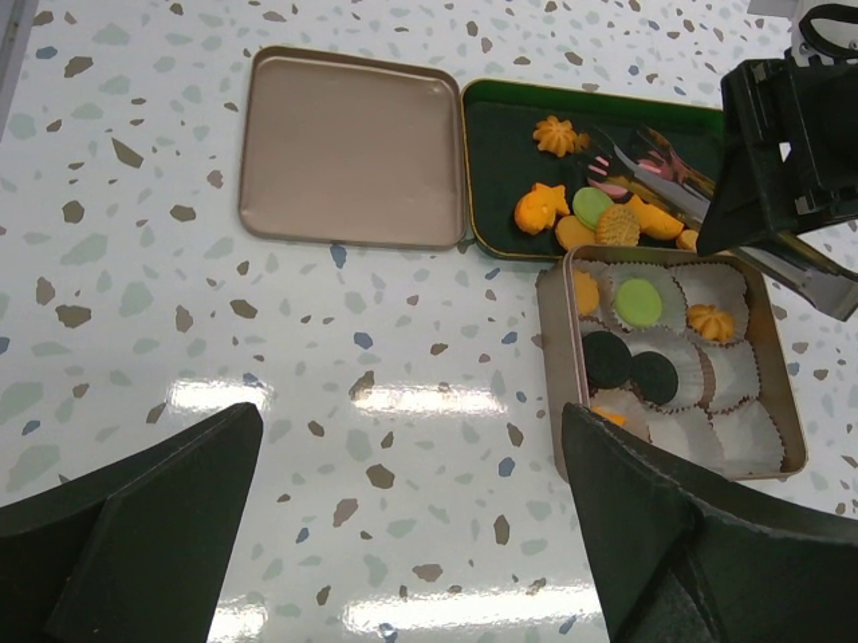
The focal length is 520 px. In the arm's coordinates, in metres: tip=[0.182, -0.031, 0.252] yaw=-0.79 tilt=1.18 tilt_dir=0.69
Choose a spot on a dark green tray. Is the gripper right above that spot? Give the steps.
Dark green tray: pixel (504, 113)
Where the gripper would land: (352, 467)
Gap right in the image ≈ 0.130 m
Gap up in the image ≈ 0.332 m
Image right, in the arm's axes = (cos(yaw), sin(yaw)) = (cos(-0.79), sin(-0.79)) = (0.704, -0.710)
Image up, in the arm's axes = (-sin(yaw), cos(yaw)) = (0.710, 0.704)
Move = gap right × image right + gap up × image up = 0.130 × (0.704, -0.710) + 0.332 × (0.710, 0.704) = (0.327, 0.141) m
Goal = tip + move = (0.182, -0.031) + (0.327, 0.141) = (0.509, 0.110) m
Length of the move = √(0.327² + 0.141²) = 0.356 m
Lined up (within 0.02 m)? 0.356 ≥ 0.02, so no
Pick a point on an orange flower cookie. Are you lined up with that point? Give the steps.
Orange flower cookie: pixel (716, 327)
Where the gripper would land: (352, 467)
Gap right in the image ≈ 0.305 m
Gap up in the image ≈ 0.117 m
Image right, in the arm's axes = (cos(yaw), sin(yaw)) = (cos(-0.79), sin(-0.79)) = (0.704, -0.710)
Image up, in the arm's axes = (-sin(yaw), cos(yaw)) = (0.710, 0.704)
Move = gap right × image right + gap up × image up = 0.305 × (0.704, -0.710) + 0.117 × (0.710, 0.704) = (0.298, -0.134) m
Goal = tip + move = (0.182, -0.031) + (0.298, -0.134) = (0.480, -0.165) m
Length of the move = √(0.298² + (-0.134)²) = 0.327 m
Lined up (within 0.02 m)? 0.327 ≥ 0.02, so no
